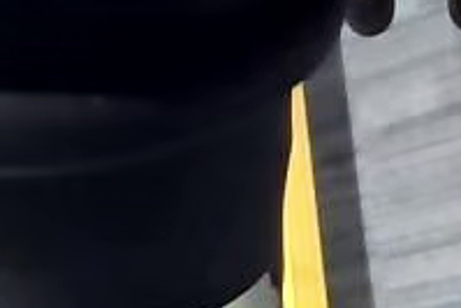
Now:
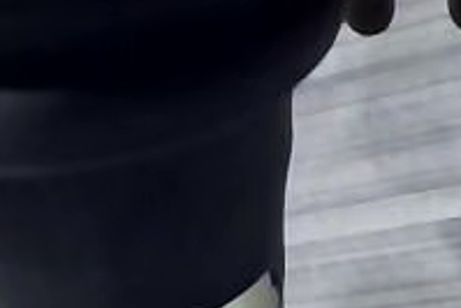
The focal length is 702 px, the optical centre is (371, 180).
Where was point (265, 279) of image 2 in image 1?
on the gripper
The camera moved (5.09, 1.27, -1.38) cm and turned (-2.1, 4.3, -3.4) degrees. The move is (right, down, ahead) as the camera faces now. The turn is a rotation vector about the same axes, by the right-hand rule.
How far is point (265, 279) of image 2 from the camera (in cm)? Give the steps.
In image 1: it moves with the camera, so can't triangulate
Depth by eye: about 6.3 cm
